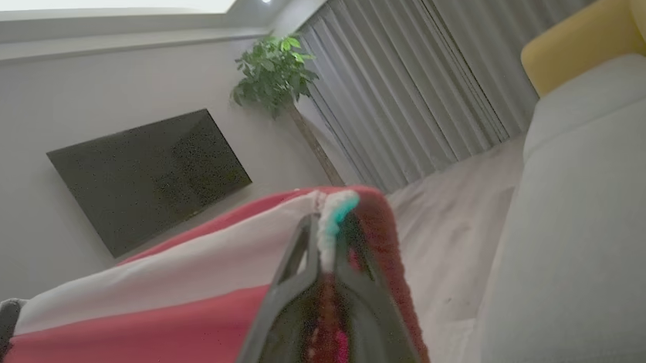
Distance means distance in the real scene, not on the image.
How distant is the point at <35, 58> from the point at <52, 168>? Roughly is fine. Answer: 76 centimetres.
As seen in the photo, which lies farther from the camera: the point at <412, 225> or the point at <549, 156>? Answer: The point at <412, 225>.
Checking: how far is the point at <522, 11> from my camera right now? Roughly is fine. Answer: 307 centimetres.
